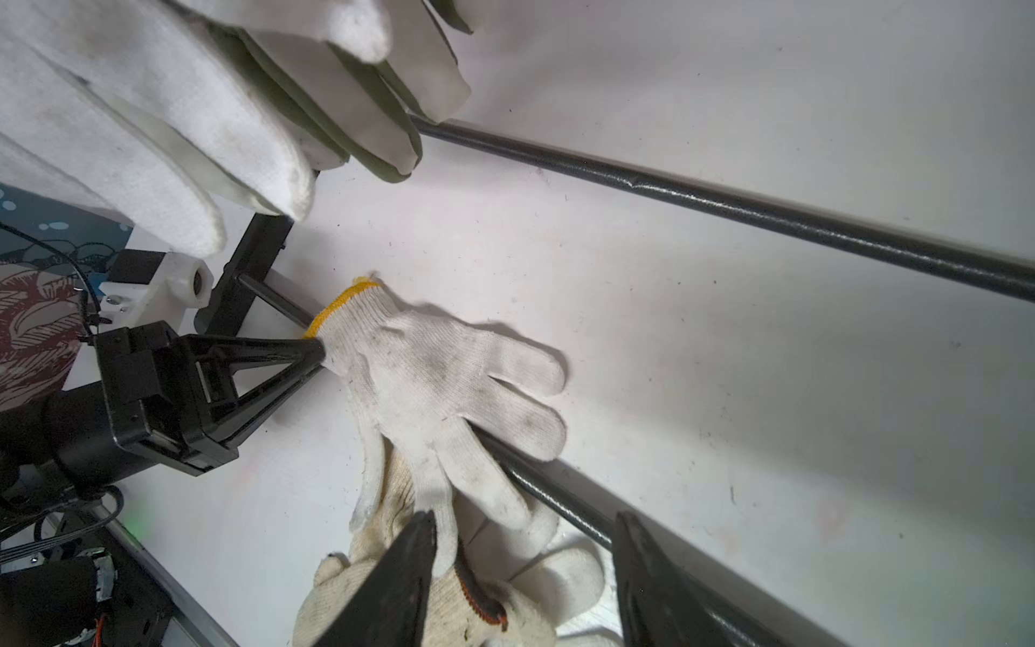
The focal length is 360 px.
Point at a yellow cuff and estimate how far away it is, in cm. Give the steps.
Location: (361, 284)
Endpoints: (306, 330), (370, 280)
Apparent size = √((370 − 306)² + (330 − 280)²) = 81 px
Physical size ≈ 6.2 cm
Distance = focal length × physical size / apparent size = 360 × 6.2 / 81 = 27.6 cm
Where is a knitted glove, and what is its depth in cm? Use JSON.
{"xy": [418, 365], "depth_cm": 24.8}
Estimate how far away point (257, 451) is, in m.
0.318
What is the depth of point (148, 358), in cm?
19.9
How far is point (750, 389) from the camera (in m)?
0.197
